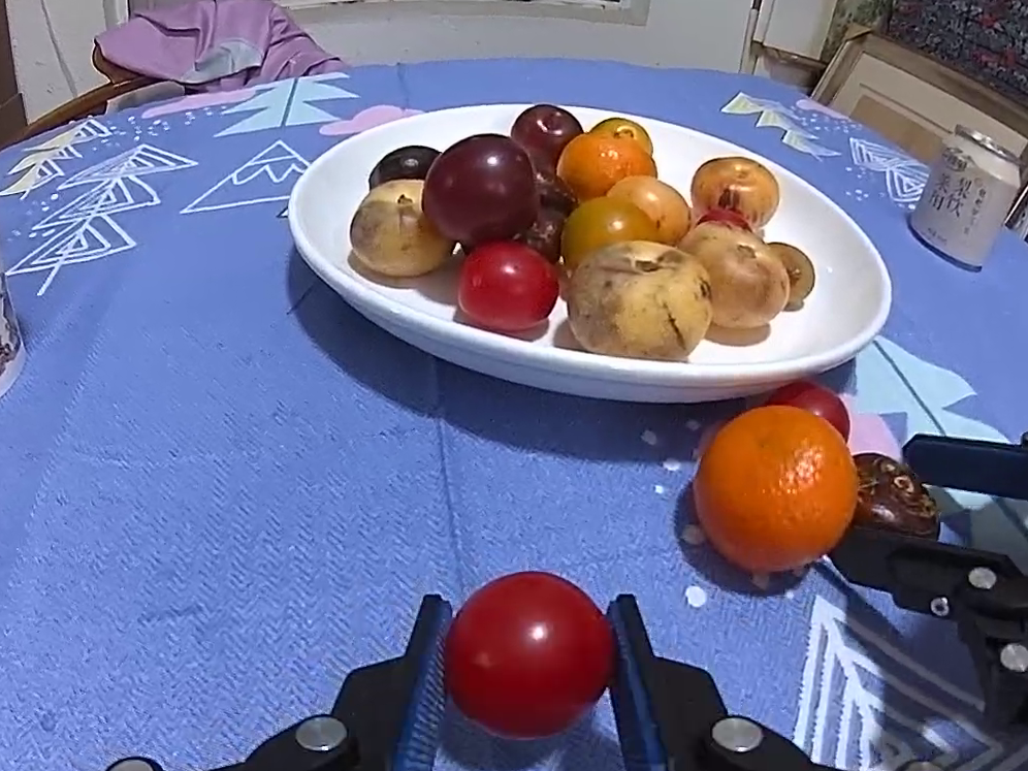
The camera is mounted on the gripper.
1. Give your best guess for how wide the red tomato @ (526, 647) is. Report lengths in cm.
2.8
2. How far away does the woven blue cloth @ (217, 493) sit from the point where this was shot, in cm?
17.1
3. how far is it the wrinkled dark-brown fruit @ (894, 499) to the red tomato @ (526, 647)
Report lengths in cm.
12.8
